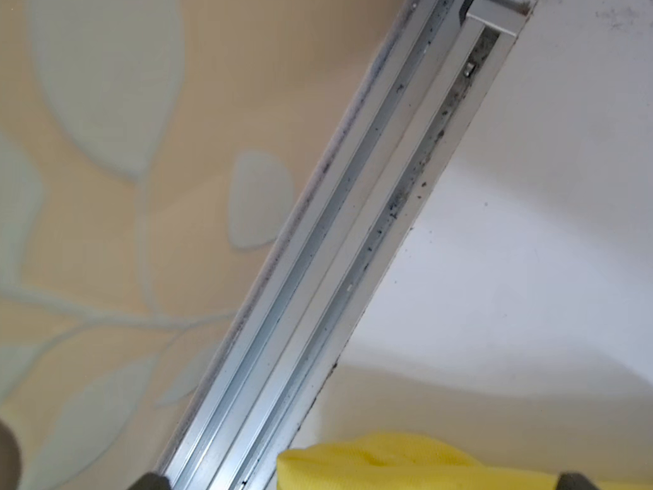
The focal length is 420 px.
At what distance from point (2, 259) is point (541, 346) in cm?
18.3

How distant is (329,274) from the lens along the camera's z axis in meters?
0.217

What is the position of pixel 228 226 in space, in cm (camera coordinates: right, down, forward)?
(-4.6, -0.8, 21.0)

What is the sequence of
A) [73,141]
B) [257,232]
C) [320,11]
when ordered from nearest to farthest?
1. [73,141]
2. [320,11]
3. [257,232]

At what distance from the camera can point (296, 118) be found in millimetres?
210

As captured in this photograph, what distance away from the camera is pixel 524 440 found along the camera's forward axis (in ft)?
0.521

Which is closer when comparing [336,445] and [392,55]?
[336,445]

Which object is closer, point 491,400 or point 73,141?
point 73,141

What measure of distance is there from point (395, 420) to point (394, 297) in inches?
1.94

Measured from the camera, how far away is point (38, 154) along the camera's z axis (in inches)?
4.83

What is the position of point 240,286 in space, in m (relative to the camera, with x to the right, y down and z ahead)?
(-0.048, 0.022, 0.248)

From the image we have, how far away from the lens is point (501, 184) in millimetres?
172

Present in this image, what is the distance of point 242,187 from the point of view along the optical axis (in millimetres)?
203

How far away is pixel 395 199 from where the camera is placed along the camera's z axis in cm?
20.4

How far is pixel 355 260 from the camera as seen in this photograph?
0.687ft

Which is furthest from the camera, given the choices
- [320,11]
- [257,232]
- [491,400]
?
[257,232]

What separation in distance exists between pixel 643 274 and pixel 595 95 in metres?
0.069

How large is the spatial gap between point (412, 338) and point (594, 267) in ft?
0.253

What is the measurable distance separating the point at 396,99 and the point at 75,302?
17.4cm

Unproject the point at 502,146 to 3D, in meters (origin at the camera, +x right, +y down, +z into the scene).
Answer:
(0.075, -0.039, 0.173)

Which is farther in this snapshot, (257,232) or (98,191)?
(257,232)

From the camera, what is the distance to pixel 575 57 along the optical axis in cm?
16.6

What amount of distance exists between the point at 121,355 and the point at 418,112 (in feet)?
0.575
